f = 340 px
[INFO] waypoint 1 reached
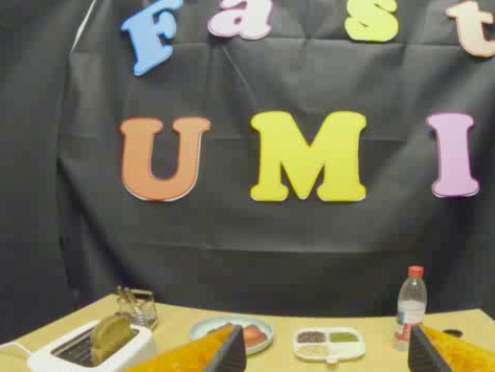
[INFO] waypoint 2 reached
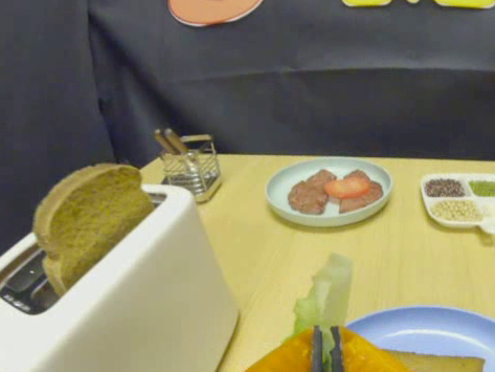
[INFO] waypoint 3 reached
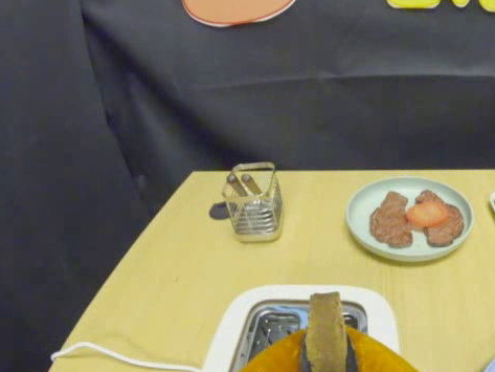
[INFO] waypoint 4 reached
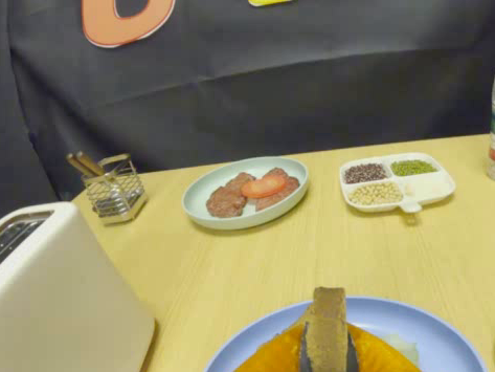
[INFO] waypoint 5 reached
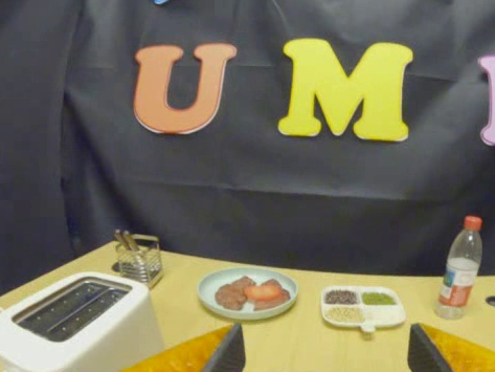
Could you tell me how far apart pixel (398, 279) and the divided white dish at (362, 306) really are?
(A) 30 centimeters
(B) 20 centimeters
(B)

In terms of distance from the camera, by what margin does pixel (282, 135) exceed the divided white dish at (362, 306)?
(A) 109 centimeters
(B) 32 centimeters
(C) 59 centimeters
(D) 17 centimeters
(B)

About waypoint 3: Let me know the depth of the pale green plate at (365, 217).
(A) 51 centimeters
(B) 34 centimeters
(A)

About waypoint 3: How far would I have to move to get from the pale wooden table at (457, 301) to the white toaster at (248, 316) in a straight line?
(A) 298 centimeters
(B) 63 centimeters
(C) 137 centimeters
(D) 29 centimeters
(D)

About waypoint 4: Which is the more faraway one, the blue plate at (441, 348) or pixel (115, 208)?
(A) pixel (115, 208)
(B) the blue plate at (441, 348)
(A)

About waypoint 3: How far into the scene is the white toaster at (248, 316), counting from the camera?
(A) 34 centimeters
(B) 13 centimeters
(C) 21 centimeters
(C)

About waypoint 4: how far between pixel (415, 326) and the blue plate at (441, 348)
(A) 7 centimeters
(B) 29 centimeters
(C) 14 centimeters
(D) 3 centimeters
(D)

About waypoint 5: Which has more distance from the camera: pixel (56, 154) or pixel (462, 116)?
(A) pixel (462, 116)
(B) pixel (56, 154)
(B)

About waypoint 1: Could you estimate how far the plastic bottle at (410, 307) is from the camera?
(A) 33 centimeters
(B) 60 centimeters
(B)

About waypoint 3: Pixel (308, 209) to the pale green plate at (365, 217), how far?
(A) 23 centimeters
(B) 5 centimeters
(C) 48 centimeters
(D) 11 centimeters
(D)

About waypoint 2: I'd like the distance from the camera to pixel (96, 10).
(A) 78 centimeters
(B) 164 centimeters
(A)

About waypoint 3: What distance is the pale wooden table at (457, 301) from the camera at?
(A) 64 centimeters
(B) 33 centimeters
(B)

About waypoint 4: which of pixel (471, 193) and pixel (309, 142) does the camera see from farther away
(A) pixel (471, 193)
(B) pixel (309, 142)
(B)

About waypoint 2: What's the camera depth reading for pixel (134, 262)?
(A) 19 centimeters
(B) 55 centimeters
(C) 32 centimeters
(A)

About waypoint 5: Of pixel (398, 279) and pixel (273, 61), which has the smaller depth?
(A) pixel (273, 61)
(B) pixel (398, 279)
(B)

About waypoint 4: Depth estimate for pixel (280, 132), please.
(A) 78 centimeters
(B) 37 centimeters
(A)

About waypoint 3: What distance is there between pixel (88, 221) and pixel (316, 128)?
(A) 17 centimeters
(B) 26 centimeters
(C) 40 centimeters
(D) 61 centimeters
(D)

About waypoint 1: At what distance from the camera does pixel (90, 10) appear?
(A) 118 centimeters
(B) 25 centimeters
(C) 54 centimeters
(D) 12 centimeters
(A)

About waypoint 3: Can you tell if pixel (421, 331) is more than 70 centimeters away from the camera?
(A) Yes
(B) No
(B)

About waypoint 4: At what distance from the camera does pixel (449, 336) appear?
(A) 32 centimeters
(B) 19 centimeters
(B)

